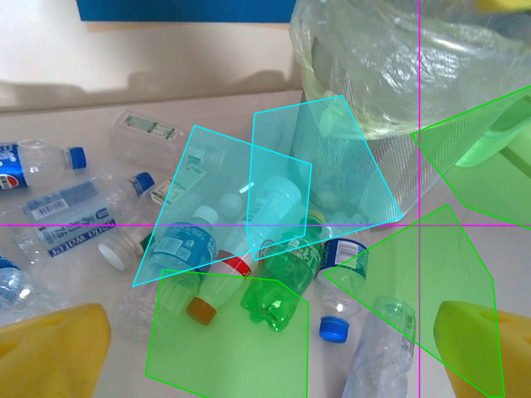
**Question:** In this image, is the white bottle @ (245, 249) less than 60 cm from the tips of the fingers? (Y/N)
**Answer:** Y

